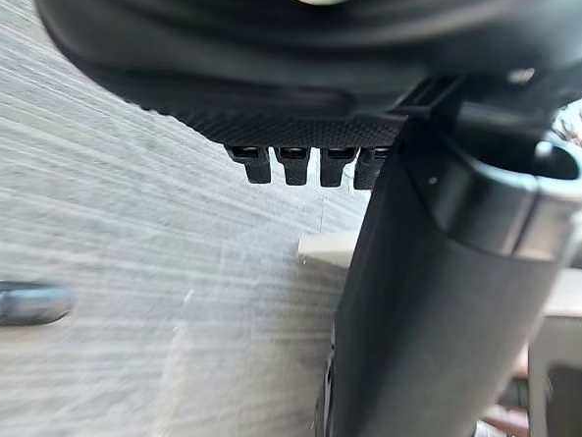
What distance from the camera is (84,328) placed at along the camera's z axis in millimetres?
576

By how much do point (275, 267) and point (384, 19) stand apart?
2.964ft

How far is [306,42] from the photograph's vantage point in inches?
1.57

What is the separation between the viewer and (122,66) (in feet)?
0.15

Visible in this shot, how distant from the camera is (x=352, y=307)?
0.06 metres

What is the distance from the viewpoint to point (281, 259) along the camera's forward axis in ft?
3.09

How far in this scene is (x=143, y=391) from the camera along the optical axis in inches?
24.77

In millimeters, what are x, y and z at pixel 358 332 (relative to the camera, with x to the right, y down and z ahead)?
(13, 22, 55)

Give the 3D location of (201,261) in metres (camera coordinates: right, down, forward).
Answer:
(-0.223, 0.108, 0.753)

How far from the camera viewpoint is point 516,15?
0.113 feet

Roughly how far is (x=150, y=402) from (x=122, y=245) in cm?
34.0

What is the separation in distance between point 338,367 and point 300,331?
96.4 centimetres

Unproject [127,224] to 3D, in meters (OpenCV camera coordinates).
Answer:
(-0.345, 0.013, 0.649)

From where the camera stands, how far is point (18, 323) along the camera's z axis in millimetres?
497

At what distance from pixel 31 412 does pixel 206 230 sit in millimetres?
461

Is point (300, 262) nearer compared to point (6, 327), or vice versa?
point (6, 327)

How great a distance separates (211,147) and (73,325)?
49.9 cm

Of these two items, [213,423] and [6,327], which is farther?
[213,423]

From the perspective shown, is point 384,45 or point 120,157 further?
point 120,157

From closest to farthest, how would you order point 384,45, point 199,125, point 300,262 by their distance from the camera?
point 384,45 < point 199,125 < point 300,262

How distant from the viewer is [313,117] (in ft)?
0.19

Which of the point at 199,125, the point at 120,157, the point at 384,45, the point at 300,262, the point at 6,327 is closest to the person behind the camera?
the point at 384,45

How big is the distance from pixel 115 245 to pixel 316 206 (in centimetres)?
65.8
